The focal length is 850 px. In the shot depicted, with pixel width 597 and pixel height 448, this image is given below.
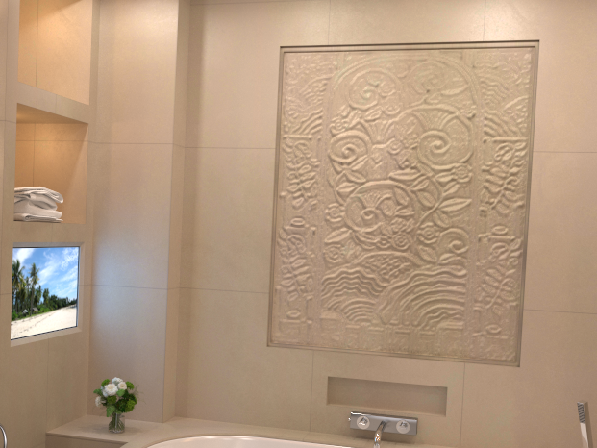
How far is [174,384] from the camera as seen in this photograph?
3854mm

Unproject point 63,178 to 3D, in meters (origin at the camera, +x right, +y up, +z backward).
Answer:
(-1.05, 0.21, -3.76)

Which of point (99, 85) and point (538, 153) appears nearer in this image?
point (538, 153)

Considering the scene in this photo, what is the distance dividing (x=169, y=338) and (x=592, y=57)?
2102 millimetres

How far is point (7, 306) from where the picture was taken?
3113 millimetres

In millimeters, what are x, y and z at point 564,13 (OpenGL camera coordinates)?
(1050, 829, -3555)

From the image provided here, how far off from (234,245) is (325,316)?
517 millimetres

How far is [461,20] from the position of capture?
3638mm

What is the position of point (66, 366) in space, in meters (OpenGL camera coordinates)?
(-1.00, -0.62, -3.60)

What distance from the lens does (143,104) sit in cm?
377

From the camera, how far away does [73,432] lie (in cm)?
346

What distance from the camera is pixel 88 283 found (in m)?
3.78

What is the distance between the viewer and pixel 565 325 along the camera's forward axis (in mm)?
3527

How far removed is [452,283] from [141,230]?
136 cm

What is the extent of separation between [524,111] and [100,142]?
5.97 ft

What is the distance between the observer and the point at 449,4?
3651 millimetres

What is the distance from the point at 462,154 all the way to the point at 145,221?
1391 mm

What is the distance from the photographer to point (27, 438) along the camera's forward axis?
3281 mm

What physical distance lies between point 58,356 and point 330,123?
1.54m
